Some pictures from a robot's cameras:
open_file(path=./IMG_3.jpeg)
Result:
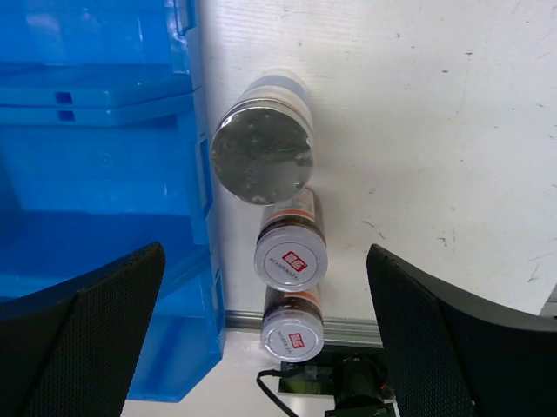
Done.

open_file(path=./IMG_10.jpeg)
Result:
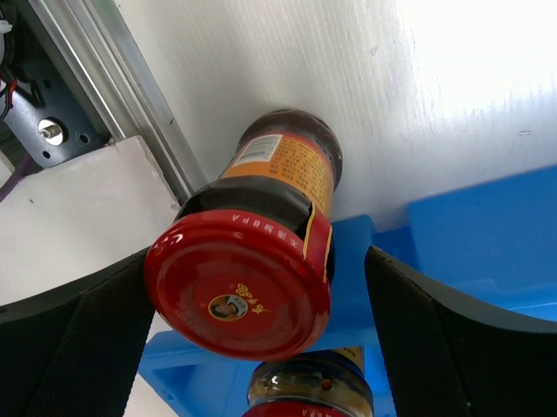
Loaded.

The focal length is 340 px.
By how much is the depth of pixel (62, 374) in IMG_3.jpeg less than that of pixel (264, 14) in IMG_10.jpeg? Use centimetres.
10.8
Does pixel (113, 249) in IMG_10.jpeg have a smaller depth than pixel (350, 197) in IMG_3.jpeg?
yes
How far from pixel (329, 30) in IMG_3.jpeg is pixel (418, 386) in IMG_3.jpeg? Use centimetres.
27.6
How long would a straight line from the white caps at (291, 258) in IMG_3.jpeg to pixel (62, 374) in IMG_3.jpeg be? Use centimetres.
20.9
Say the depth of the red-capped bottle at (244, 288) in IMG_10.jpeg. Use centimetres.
11.2
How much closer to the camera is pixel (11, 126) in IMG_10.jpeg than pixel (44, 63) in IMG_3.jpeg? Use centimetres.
5.2
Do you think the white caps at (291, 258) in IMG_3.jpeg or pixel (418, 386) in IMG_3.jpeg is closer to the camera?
pixel (418, 386) in IMG_3.jpeg
